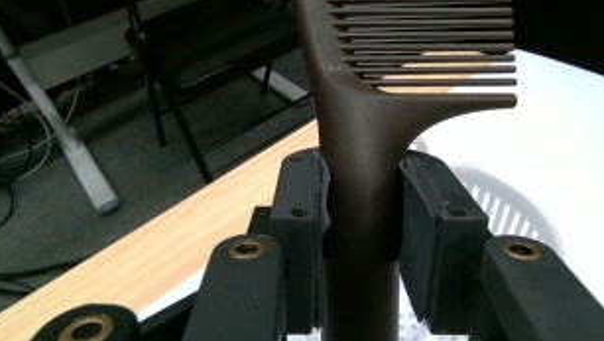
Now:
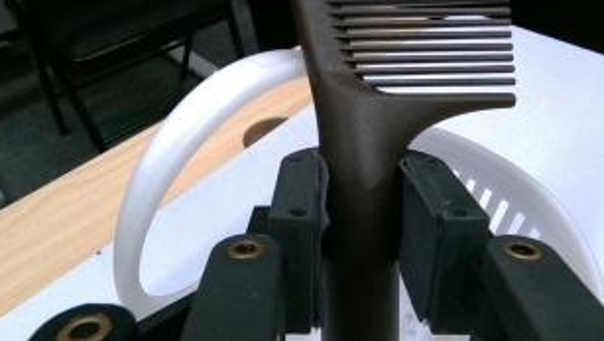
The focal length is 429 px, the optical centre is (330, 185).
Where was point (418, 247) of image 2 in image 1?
on the gripper
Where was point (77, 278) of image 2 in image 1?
hidden
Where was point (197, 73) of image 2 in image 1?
[276, 90]
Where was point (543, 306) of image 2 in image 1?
on the gripper
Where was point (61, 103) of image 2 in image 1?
[164, 118]
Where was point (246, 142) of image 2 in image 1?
hidden
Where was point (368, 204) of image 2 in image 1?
moved
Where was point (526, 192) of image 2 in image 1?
[528, 208]
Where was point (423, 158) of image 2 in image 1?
on the gripper
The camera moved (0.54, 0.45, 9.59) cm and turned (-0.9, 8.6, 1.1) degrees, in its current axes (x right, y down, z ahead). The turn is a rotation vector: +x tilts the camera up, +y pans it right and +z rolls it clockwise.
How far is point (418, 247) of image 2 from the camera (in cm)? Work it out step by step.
Match in image 1: it moves with the camera, so can't triangulate
Depth ≈ 8.8 cm
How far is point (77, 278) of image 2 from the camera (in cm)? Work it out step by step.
Match in image 1: hidden, so can't triangulate
Depth ≈ 22.1 cm
